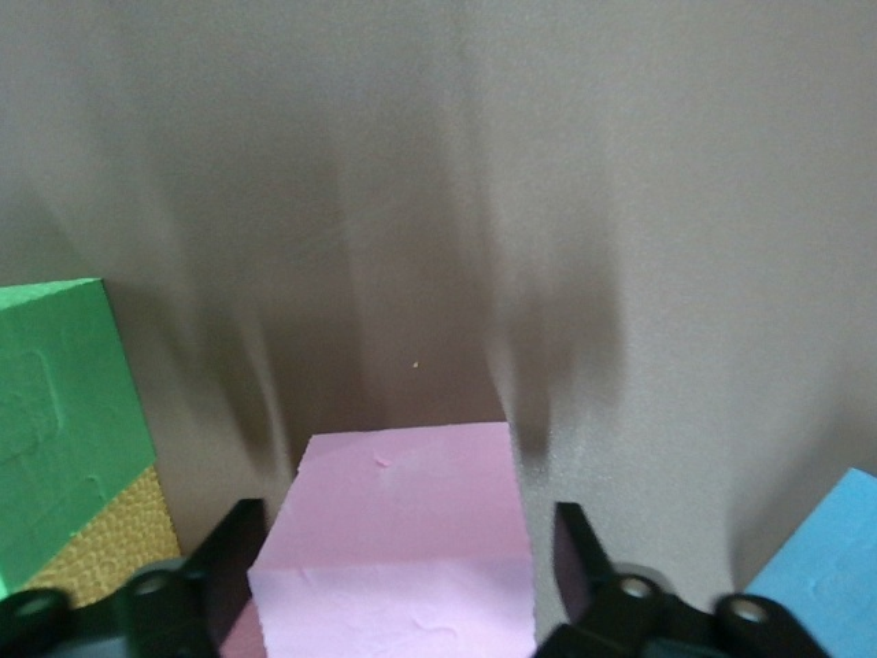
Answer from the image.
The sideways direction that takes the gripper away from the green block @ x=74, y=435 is right.
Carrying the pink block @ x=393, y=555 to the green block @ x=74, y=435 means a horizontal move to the left in the frame.
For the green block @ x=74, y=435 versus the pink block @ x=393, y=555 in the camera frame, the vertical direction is up.
